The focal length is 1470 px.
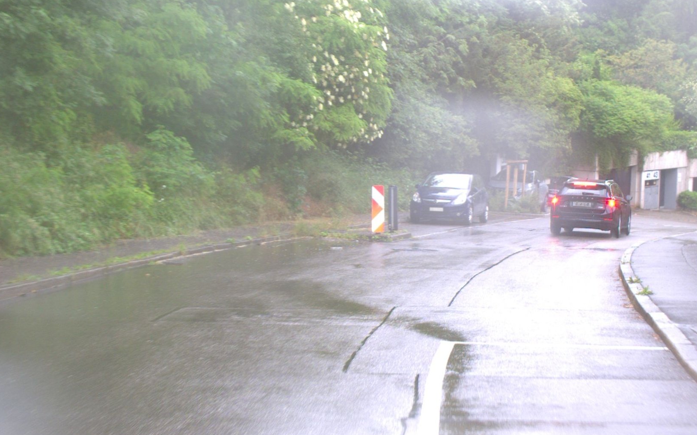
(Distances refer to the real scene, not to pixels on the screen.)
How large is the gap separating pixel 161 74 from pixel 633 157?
47397 mm

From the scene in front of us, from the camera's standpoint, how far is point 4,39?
2328 cm

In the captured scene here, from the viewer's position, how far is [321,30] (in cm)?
3542

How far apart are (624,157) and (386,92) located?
37.2 metres

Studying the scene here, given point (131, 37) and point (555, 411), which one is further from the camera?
point (131, 37)

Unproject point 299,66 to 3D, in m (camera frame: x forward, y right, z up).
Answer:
(33.91, -1.14, 3.49)

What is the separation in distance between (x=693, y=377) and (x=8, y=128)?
1590 cm

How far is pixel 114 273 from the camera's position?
66.1 ft

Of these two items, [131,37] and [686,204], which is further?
[686,204]

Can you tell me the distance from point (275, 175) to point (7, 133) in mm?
11500

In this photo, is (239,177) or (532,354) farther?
(239,177)

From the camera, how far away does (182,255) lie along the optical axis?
23.5 metres

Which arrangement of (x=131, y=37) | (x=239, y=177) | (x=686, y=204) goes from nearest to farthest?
(x=131, y=37) < (x=239, y=177) < (x=686, y=204)

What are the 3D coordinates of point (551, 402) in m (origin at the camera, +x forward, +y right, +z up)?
(10.06, 1.39, -1.26)

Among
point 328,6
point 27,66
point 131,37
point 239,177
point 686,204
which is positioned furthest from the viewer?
point 686,204

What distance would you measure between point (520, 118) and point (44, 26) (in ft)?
110

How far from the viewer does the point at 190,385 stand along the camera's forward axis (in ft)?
34.3

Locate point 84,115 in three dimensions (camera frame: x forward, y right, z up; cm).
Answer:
(2455, -443, 171)

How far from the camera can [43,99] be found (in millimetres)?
24134

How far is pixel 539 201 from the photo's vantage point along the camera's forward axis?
166 feet

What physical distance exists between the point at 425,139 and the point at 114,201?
2469 cm

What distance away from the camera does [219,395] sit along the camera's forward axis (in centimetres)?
1024

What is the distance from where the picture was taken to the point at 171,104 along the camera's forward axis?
2877 cm
